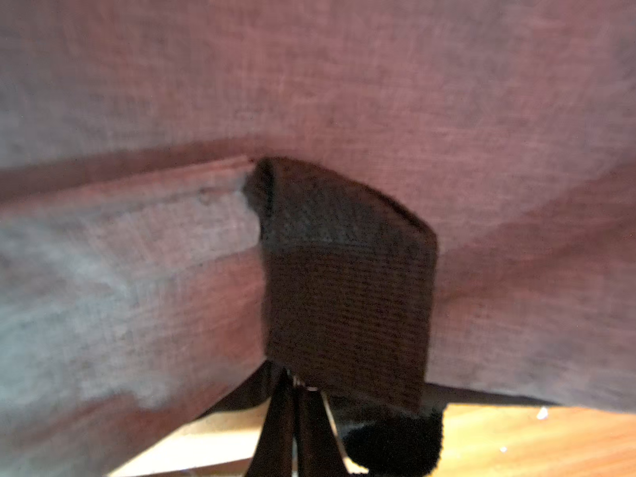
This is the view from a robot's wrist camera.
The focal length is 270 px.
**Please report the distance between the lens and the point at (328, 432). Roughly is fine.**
Roughly 7 cm from the viewpoint.

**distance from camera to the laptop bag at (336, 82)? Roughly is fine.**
6 cm from the camera.

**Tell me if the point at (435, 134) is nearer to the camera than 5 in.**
Yes

